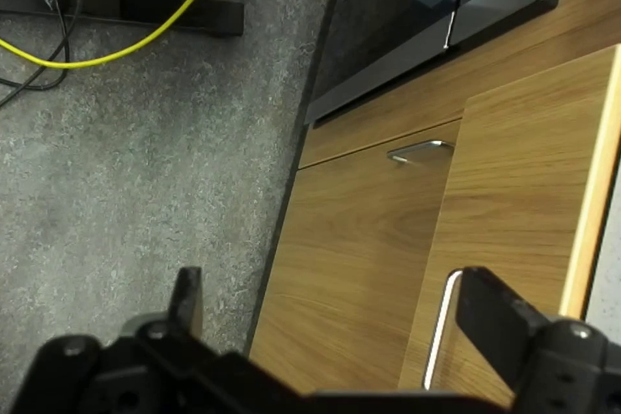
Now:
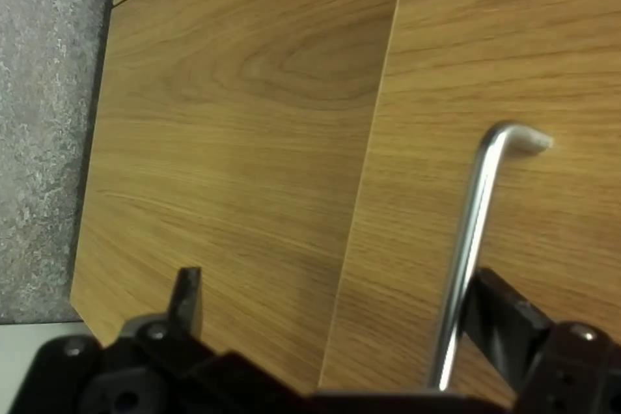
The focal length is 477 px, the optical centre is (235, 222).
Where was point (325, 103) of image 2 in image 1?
[415, 249]
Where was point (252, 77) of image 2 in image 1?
[379, 230]
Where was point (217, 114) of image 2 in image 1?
[358, 248]
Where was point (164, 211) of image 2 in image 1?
[320, 308]
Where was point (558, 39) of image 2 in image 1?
[490, 236]
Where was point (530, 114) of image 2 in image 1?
[481, 265]
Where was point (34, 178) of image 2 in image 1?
[230, 280]
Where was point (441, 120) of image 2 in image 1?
[452, 265]
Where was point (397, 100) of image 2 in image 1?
[437, 253]
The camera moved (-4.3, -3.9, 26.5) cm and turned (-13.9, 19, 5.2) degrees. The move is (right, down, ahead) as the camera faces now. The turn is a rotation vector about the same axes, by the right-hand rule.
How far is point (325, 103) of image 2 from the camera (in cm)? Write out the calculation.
Same point in image 1: (415, 249)
Lens distortion: small
With the camera's turn undone = (415, 249) rotated by (13.9, -19, -5.2) degrees = (247, 125)
Parallax in x = 247 − 325 = -78 px
Pixels from centre = 247 − 235 = 12 px
Depth = (focal length × move right − pixels from centre × move ahead) ÷ parallax = (477 × (-4.3) − 12 × 26.5) ÷ (-78) = (-2051.1 − 318) ÷ (-78) = -2369.1 ÷ (-78) = 30.4 cm
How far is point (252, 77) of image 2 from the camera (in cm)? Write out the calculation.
Same point in image 1: (379, 230)
Lens distortion: small
With the camera's turn undone = (379, 230) rotated by (13.9, -19, -5.2) degrees = (213, 108)
Parallax in x = 213 − 252 = -39 px
Pixels from centre = 213 − 235 = -22 px
Depth = (focal length × move right − pixels from centre × move ahead) ÷ parallax = (477 × (-4.3) − (-22) × 26.5) ÷ (-39) = (-2051.1 − (-583)) ÷ (-39) = -1468.1 ÷ (-39) = 37.6 cm
